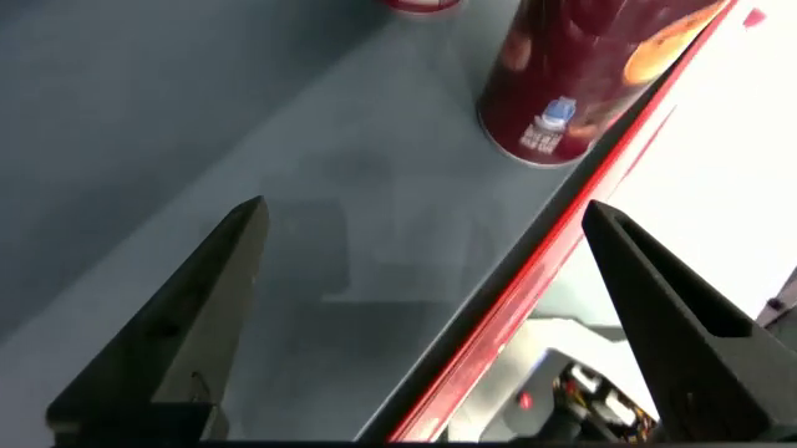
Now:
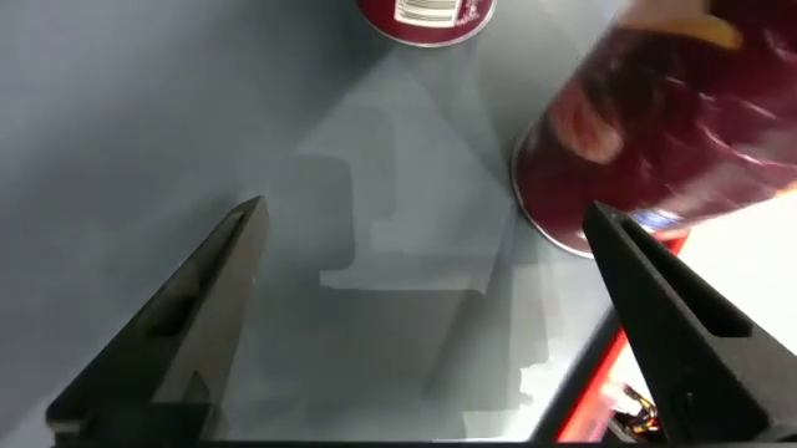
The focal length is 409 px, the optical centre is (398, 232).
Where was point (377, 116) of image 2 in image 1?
[381, 61]
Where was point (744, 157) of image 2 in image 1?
[600, 40]
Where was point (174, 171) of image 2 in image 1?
[228, 91]
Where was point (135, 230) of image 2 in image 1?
[197, 129]
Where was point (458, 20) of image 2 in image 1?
out of view
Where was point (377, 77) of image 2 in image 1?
[382, 35]
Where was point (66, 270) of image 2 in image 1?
[147, 153]
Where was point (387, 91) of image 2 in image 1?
[389, 45]
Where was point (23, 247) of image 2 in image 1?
[117, 136]
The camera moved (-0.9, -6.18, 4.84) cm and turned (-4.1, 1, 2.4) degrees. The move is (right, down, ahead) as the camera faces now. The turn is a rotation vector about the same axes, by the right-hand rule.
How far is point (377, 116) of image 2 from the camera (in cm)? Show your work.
Match in image 1: (381, 61)
Lens distortion: small
With the camera's turn undone = (381, 61) rotated by (4.1, -1, -2.4) degrees = (365, 26)
Shift in y = 26 - 116 = -90 px
Pixels from centre = 26 - 232 = -206 px
Depth = (focal length * move down - pixels from centre * move ahead) / shift = (409 * (-6.18) - (-206) * 4.84) / (-90) = (-2527.62 - (-997.04)) / (-90) = -1530.58 / (-90) = 17.0 cm
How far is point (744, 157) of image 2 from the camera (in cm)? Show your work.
Match in image 1: (600, 40)
Lens distortion: small
With the camera's turn undone = (600, 40) rotated by (4.1, -1, -2.4) degrees = (590, -4)
Shift in y = -4 - 157 = -161 px
Pixels from centre = -4 - 232 = -236 px
Depth = (focal length * move down - pixels from centre * move ahead) / shift = (409 * (-6.18) - (-236) * 4.84) / (-161) = (-2527.62 - (-1142.24)) / (-161) = -1385.38 / (-161) = 8.6 cm
